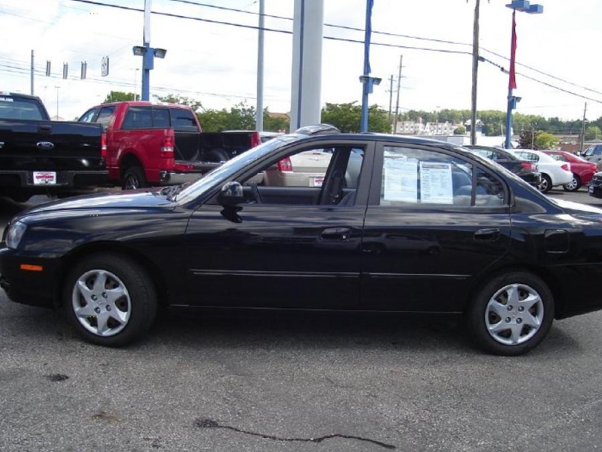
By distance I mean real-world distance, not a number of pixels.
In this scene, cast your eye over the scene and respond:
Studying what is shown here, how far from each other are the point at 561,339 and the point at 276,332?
2386 mm

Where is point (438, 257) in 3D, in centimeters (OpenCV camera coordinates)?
(100, 23, 466)

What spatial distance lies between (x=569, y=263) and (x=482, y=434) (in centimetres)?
182

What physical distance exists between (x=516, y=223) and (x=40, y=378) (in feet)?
11.4

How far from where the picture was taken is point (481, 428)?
3.65 metres

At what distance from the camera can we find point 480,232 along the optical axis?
470 cm

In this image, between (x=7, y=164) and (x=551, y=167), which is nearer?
(x=7, y=164)

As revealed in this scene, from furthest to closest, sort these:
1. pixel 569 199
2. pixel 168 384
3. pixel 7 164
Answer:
pixel 569 199 > pixel 7 164 > pixel 168 384

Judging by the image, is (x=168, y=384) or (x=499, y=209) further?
(x=499, y=209)

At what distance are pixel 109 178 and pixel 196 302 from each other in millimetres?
7825

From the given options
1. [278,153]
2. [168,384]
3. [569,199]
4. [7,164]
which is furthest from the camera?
[569,199]

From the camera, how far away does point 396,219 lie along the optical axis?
466 centimetres

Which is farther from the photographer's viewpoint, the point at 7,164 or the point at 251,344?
the point at 7,164

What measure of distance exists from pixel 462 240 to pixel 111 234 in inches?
98.8

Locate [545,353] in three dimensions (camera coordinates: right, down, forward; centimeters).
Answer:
(191, 99, 499)

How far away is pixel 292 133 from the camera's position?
525 cm

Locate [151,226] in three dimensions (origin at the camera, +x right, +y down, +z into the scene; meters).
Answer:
(-1.06, 0.00, 4.55)

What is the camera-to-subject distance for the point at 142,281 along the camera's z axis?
4.54 meters

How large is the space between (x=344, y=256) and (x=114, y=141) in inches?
356

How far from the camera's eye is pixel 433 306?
4749 mm

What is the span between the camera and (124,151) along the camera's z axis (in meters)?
12.3

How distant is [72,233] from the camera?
4532 millimetres

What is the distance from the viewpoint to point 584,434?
364 centimetres
